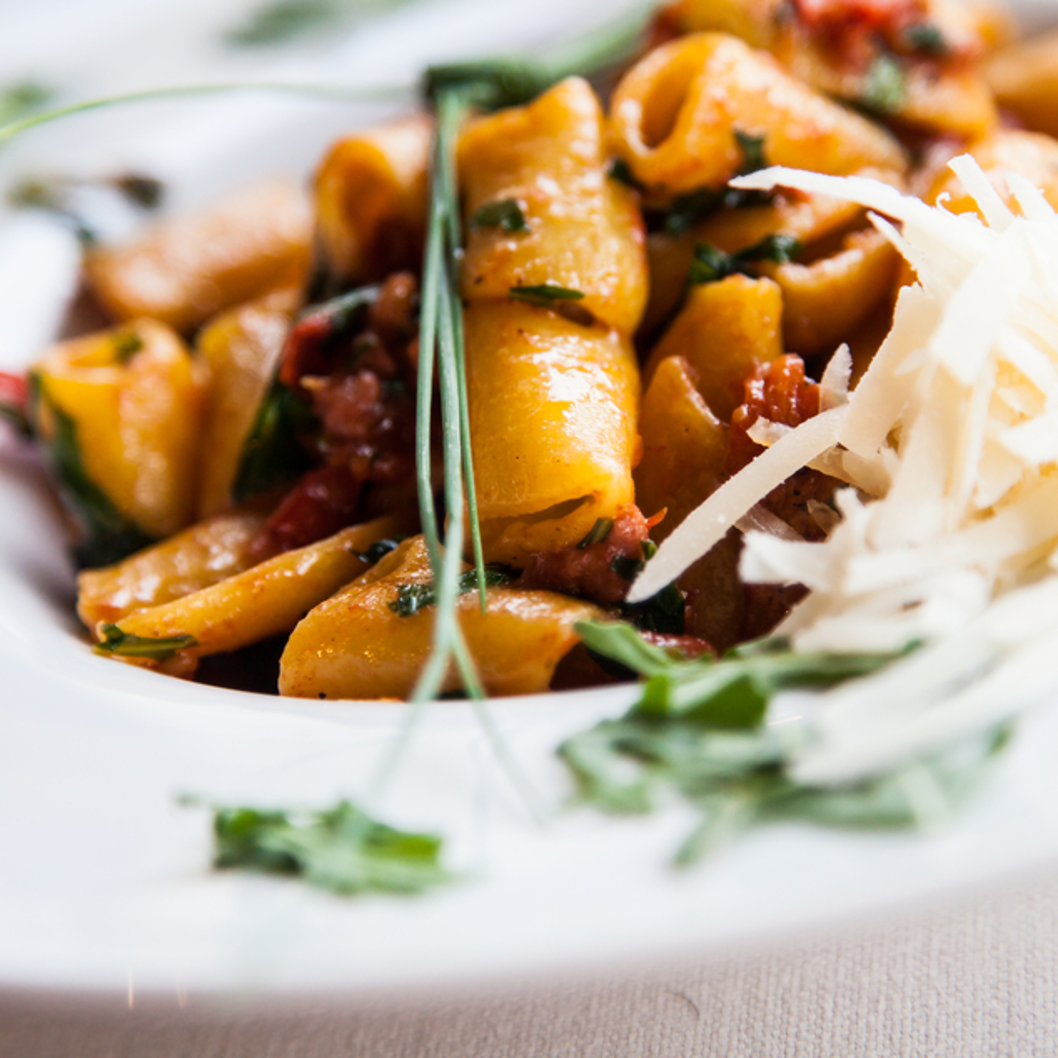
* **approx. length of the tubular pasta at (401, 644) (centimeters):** 4
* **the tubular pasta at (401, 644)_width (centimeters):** 2
